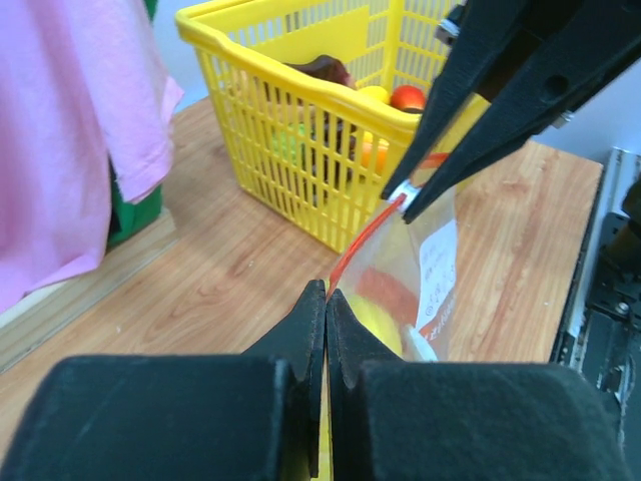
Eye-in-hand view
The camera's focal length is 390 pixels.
Prompt: Which is the more faraway one, the surface at (48, 364) or the surface at (527, 198)?
Response: Probably the surface at (527, 198).

Prompt: Which is the more faraway one, the surface at (619, 224) or the surface at (335, 241)?
Response: Probably the surface at (619, 224).

Prompt: Which is the more faraway one, the surface at (198, 453) or the surface at (251, 237)?
Response: Probably the surface at (251, 237).

Prompt: Work out how far the surface at (375, 190) is from the surface at (48, 364).
Response: Around 37.5 cm.

Prompt: Along the viewing direction, how far away is the surface at (375, 190)?
Response: 38.1 cm or so.

Prompt: Could you work out the distance between the surface at (251, 237) and the surface at (619, 224)?
Response: Somewhere around 53.4 cm.

